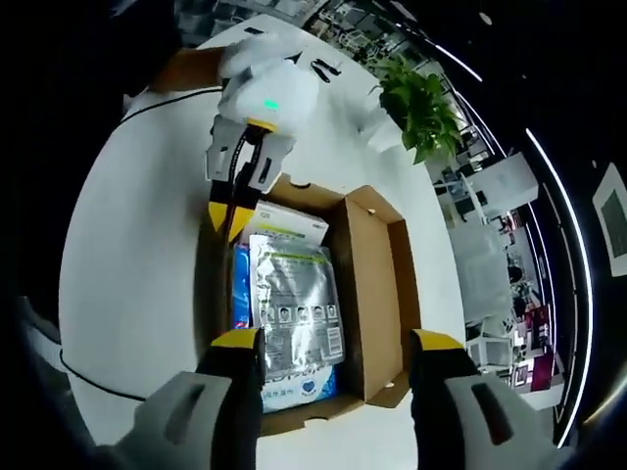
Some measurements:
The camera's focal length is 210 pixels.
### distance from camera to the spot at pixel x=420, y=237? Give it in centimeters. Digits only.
64.2

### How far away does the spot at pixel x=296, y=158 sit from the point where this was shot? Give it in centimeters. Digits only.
40.3

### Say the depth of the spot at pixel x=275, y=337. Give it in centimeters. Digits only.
19.9

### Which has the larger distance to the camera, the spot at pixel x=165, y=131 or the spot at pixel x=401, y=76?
spot at pixel x=401, y=76

